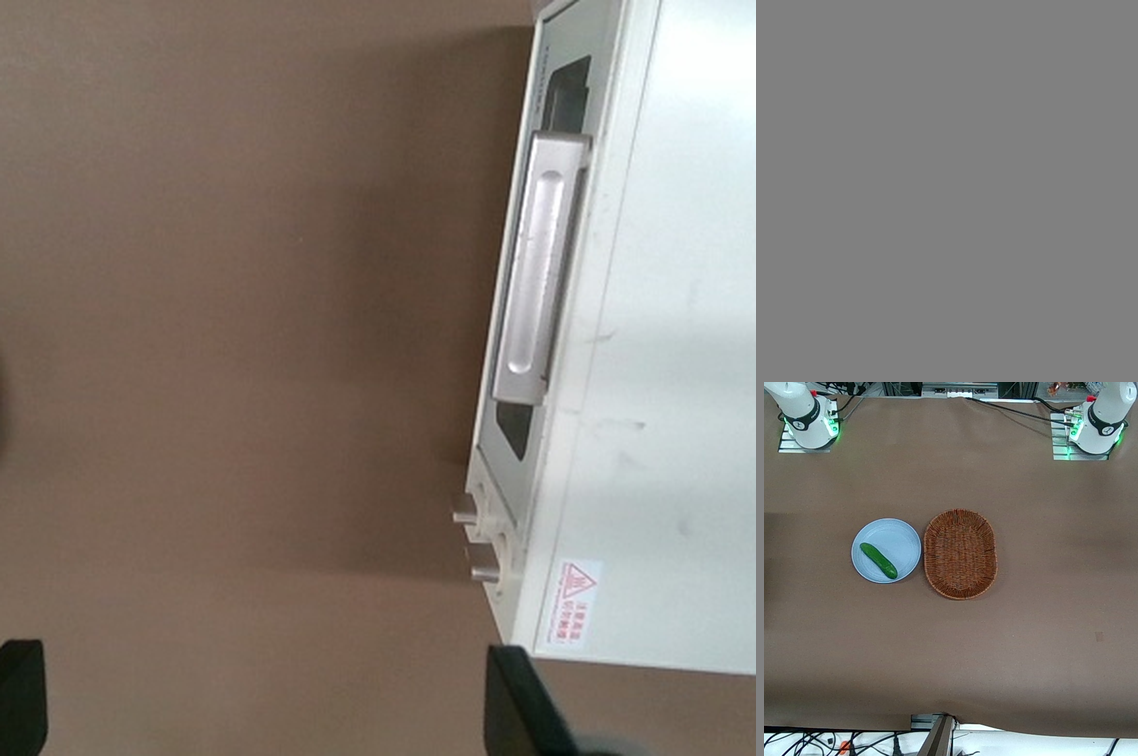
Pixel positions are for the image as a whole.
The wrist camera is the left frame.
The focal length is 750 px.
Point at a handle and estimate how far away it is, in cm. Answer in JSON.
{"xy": [535, 293], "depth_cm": 36.6}
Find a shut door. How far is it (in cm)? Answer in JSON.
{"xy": [565, 97], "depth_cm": 40.6}
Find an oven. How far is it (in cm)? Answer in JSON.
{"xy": [745, 310], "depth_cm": 34.9}
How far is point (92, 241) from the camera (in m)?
0.54
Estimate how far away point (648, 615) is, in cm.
39.8
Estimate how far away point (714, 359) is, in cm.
35.7
